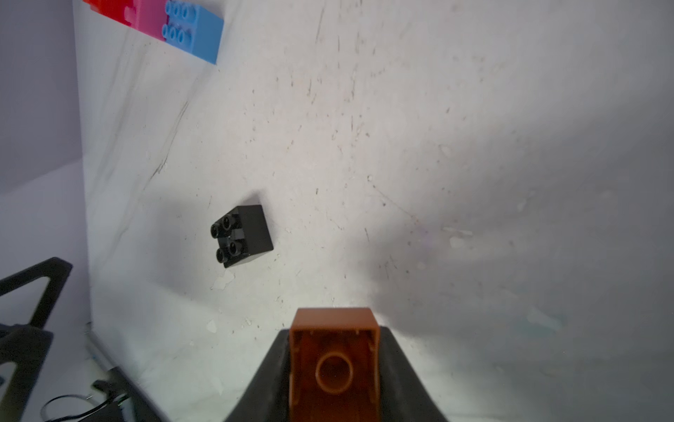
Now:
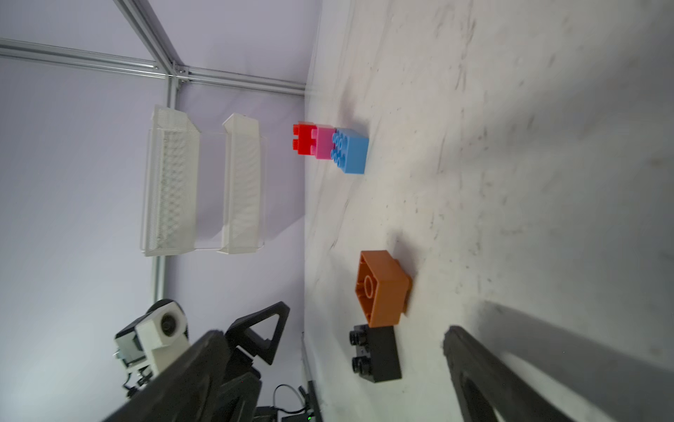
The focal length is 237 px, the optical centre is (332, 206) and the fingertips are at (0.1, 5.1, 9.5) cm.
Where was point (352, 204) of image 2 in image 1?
[195, 105]
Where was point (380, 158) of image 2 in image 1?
[241, 41]
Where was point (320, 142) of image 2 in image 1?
[146, 7]
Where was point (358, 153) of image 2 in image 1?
[210, 33]
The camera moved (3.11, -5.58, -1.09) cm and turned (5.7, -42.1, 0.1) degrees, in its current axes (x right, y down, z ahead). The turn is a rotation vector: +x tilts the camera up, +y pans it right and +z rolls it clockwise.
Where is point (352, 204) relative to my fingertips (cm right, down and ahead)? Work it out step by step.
Match in image 1: (195, 105)
Lens distortion: small, but non-square pixels can throw off triangulation
Depth ~ 25.7 cm
Right of the camera = (x - centre x) * depth / focal length = (352 - 332) * 25.7 / 237 = 2.2 cm
Down from the camera = (y - centre y) * depth / focal length = (204 - 206) * 25.7 / 237 = -0.2 cm
Offset = (right, down, depth) - fingertips = (2.2, -0.2, 25.7) - (0.1, 5.1, 9.5) = (2.1, -5.3, 16.2) cm
Between the fingers? no
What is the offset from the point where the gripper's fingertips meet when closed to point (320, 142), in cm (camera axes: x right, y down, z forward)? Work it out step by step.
Match in image 1: (146, 7)
Lens distortion: small, but non-square pixels can throw off triangulation
Depth ~ 25.3 cm
Right of the camera ~ -1.3 cm
Down from the camera ~ -6.4 cm
Offset = (right, down, depth) - fingertips = (-1.3, -6.4, 25.3) - (0.1, 5.1, 9.5) = (-1.4, -11.5, 15.8) cm
Between the fingers? no
